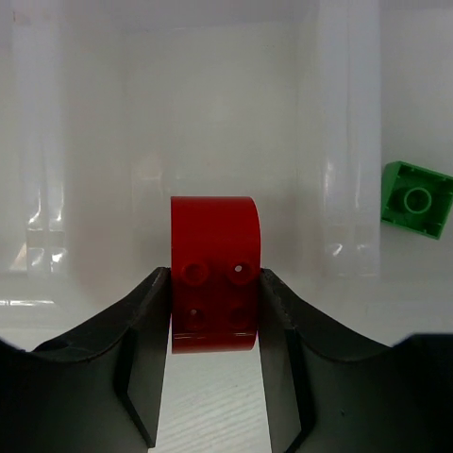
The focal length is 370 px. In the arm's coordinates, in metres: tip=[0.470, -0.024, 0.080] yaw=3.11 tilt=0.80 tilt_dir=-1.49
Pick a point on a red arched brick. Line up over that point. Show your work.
Red arched brick: at (214, 274)
Spot straight below the gripper: (212, 277)
Gap right in the picture: about 0.004 m
Gap up in the picture: about 0.005 m
Picture right, in the arm's axes = (cos(yaw), sin(yaw)) = (cos(3.11), sin(3.11)) = (-1.000, 0.032)
Picture up, in the arm's axes = (-sin(yaw), cos(yaw)) = (-0.032, -1.000)
Move = gap right * picture right + gap up * picture up = 0.004 * (-1.000, 0.032) + 0.005 * (-0.032, -1.000) = (-0.004, -0.005) m
New position = tip + move = (0.470, -0.024) + (-0.004, -0.005) = (0.466, -0.029) m
Distance to move = sqrt((-0.004)^2 + (-0.005)^2) = 0.006 m
Already lined up (within 0.02 m)? 0.006 < 0.02, so yes
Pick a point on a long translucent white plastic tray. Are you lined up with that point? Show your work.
Long translucent white plastic tray: at (103, 142)
Spot straight below the gripper: (212, 277)
Gap right in the picture: about -0.060 m
Gap up in the picture: about 0.061 m
Picture right, in the arm's axes = (cos(yaw), sin(yaw)) = (cos(3.11), sin(3.11)) = (-1.000, 0.032)
Picture up, in the arm's axes = (-sin(yaw), cos(yaw)) = (-0.032, -1.000)
Move = gap right * picture right + gap up * picture up = -0.060 * (-1.000, 0.032) + 0.061 * (-0.032, -1.000) = (0.058, -0.063) m
New position = tip + move = (0.470, -0.024) + (0.058, -0.063) = (0.528, -0.087) m
Distance to move = sqrt(0.058^2 + (-0.063)^2) = 0.086 m
Lined up (within 0.02 m)? 0.086 >= 0.02, so no
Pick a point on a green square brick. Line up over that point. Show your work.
Green square brick: at (420, 198)
Spot straight below the gripper: (212, 277)
Gap right in the picture: about 0.102 m
Gap up in the picture: about 0.030 m
Picture right, in the arm's axes = (cos(yaw), sin(yaw)) = (cos(3.11), sin(3.11)) = (-1.000, 0.032)
Picture up, in the arm's axes = (-sin(yaw), cos(yaw)) = (-0.032, -1.000)
Move = gap right * picture right + gap up * picture up = 0.102 * (-1.000, 0.032) + 0.030 * (-0.032, -1.000) = (-0.103, -0.027) m
New position = tip + move = (0.470, -0.024) + (-0.103, -0.027) = (0.367, -0.051) m
Distance to move = sqrt((-0.103)^2 + (-0.027)^2) = 0.106 m
Already lined up (within 0.02 m)? 0.106 >= 0.02, so no
